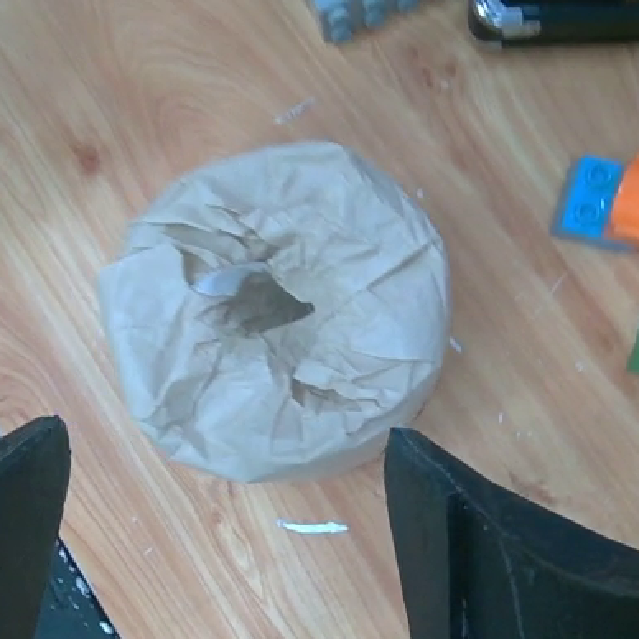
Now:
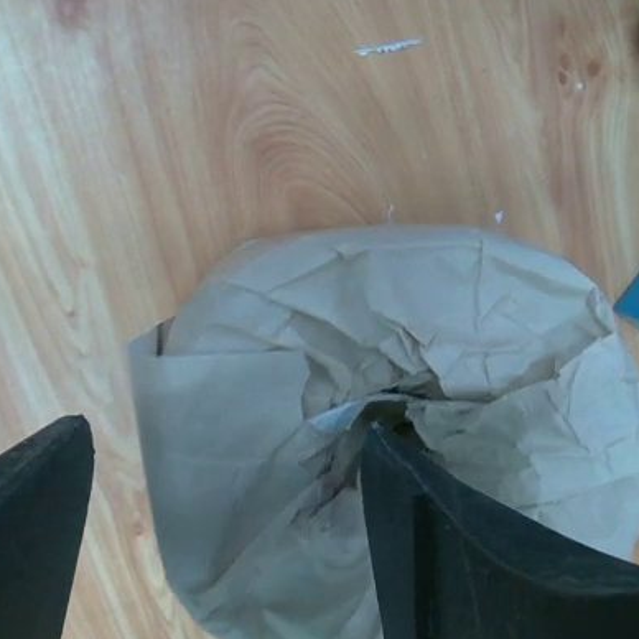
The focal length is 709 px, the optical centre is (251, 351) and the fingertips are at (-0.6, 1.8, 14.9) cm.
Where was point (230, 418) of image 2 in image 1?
[136, 299]
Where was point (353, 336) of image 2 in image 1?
[203, 227]
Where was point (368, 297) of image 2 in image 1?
[199, 199]
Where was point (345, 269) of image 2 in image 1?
[188, 190]
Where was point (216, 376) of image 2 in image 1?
[126, 272]
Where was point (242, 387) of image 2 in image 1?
[144, 276]
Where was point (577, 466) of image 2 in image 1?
[365, 257]
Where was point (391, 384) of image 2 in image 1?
[248, 256]
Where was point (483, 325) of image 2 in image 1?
[280, 195]
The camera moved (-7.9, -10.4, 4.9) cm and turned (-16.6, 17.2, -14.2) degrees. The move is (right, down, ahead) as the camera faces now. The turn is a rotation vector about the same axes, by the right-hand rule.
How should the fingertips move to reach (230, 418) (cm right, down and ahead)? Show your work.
In image 1: (136, 299)
Lens distortion: small
Corrected for the turn = (136, 299) rotated by (16.6, -17.2, 14.2) degrees = (-71, 3)
Disparity in y = 3 - 418 = -415 px
Pixels from centre = 3 - 351 = -348 px
Depth = (focal length · move down - pixels from centre · move ahead) / disparity = (709 · (-10.4) - (-348) · 4.9) / (-415) = (-7373.6 - (-1705.2)) / (-415) = -5668.4 / (-415) = 13.7 cm
Right of the camera = (x - centre x) · depth / focal length = (230 - 251) · 13.7 / 709 = -0.4 cm
Down from the camera = (y - centre y) · depth / focal length = (418 - 351) · 13.7 / 709 = 1.3 cm
From the fingertips = (right, down, depth) - fingertips = (-0.4, 1.3, 13.7) - (-0.6, 1.8, 14.9) = (0.2, -0.5, -1.2) cm
Between the fingers? maybe
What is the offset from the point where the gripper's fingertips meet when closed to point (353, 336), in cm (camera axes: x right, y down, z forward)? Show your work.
In image 1: (203, 227)
Lens distortion: small
Corrected for the turn = (203, 227) rotated by (16.6, -17.2, 14.2) degrees = (28, -58)
Disparity in y = -58 - 336 = -394 px
Pixels from centre = -58 - 351 = -409 px
Depth = (focal length · move down - pixels from centre · move ahead) / disparity = (709 · (-10.4) - (-409) · 4.9) / (-394) = (-7373.6 - (-2004.1)) / (-394) = -5369.5 / (-394) = 13.6 cm
Right of the camera = (x - centre x) · depth / focal length = (353 - 251) · 13.6 / 709 = 2.0 cm
Down from the camera = (y - centre y) · depth / focal length = (336 - 351) · 13.6 / 709 = -0.3 cm
From the fingertips = (right, down, depth) - fingertips = (2.0, -0.3, 13.6) - (-0.6, 1.8, 14.9) = (2.6, -2.1, -1.3) cm
Between the fingers? no
